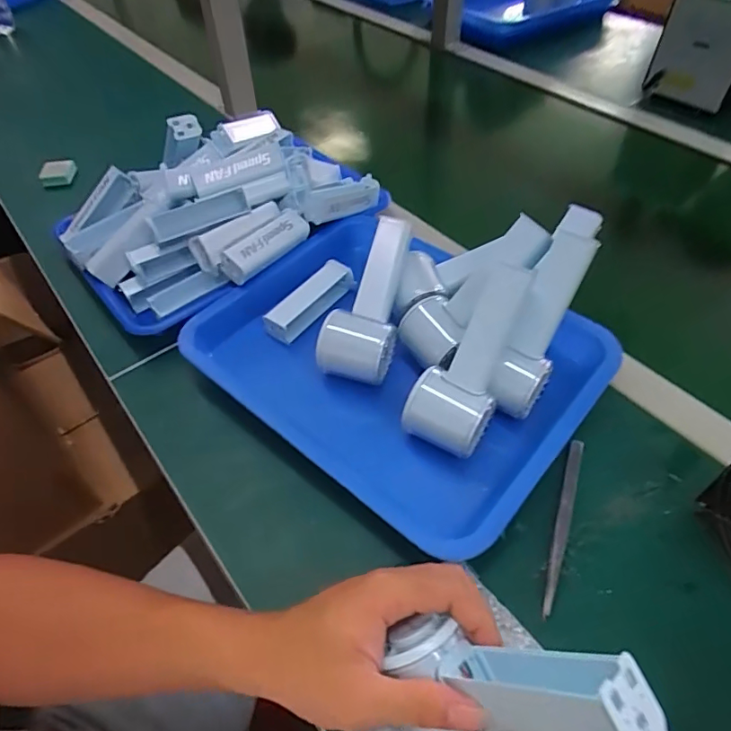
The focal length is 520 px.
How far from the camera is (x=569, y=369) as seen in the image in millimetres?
454

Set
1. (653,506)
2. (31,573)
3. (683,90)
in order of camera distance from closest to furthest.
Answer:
(31,573) → (653,506) → (683,90)

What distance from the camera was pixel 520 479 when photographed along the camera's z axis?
0.376 meters

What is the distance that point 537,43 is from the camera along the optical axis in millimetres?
1042

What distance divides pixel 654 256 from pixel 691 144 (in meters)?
0.310

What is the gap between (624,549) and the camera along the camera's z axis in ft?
1.238

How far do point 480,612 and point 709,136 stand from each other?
3.022ft

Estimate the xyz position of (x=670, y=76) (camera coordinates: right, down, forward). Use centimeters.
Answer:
(46.4, -43.9, 79.7)

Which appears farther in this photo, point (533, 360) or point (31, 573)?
point (533, 360)

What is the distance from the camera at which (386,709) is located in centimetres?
26.1

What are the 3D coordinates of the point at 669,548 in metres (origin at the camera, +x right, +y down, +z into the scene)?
(0.218, 0.131, 0.376)

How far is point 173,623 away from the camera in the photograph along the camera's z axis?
30.8 cm

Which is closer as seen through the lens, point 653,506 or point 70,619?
point 70,619

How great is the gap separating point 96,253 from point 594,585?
0.550 m

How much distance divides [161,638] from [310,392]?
248 millimetres

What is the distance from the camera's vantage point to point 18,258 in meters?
1.180

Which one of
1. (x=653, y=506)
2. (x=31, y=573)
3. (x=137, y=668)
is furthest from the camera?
(x=653, y=506)

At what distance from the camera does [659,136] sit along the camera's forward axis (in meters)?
0.884

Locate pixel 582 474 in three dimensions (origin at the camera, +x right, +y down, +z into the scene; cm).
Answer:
(17.0, 8.5, 41.0)

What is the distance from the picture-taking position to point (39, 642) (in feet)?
1.030

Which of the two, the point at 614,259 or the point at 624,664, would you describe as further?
the point at 614,259

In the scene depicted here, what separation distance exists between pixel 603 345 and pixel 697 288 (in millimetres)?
894

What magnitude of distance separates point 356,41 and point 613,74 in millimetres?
753
